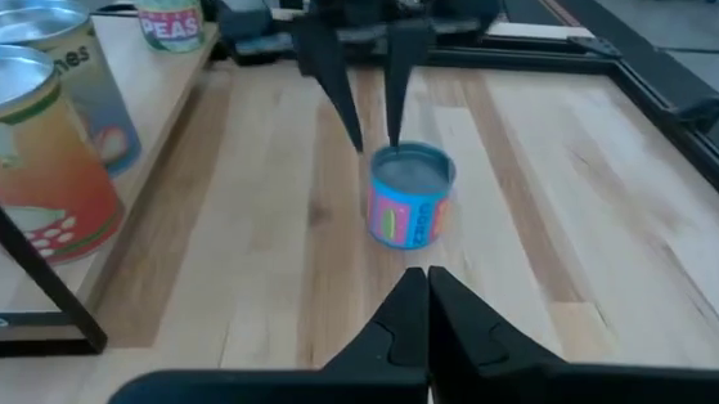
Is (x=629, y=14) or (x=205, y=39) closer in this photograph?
(x=205, y=39)

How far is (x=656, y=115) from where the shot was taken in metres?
0.483

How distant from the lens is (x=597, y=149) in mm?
440

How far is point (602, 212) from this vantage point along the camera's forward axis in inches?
14.46

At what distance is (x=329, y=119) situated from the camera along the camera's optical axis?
45.7cm

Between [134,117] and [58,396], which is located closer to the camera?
[58,396]

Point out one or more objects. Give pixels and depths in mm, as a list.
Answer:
- shelf [158, 125]: 351 mm

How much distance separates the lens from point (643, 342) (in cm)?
27.2

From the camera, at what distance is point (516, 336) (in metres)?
0.066

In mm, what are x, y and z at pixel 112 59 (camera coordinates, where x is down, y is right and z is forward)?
(-141, -244, 427)

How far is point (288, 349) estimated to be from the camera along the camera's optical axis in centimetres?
26.1

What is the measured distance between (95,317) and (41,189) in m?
0.099

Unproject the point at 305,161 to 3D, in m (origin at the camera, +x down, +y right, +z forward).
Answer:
(-0.038, -0.051, 0.401)

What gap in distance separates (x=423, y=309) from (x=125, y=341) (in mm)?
250

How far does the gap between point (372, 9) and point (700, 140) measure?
0.401 m

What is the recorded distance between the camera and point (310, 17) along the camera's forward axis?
27.6cm

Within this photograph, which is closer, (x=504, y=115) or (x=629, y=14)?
(x=504, y=115)

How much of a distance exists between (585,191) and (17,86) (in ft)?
1.381
